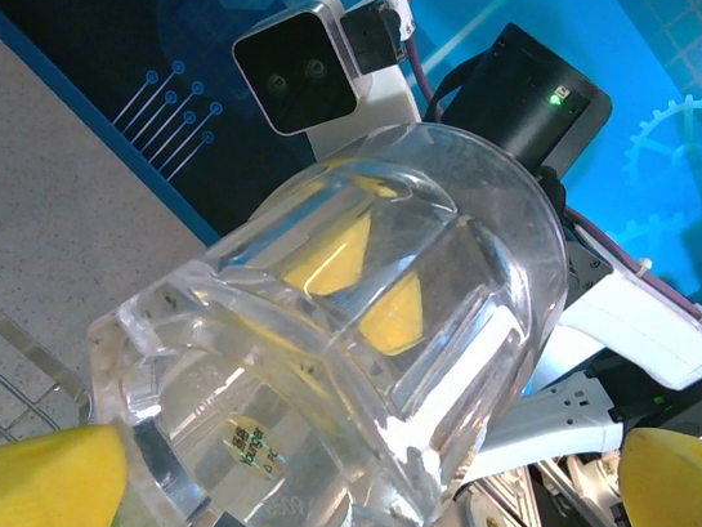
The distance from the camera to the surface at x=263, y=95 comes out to 204 millimeters.
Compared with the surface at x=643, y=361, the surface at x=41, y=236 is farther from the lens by 122 millimeters.
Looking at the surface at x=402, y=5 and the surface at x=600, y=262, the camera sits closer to the surface at x=402, y=5.
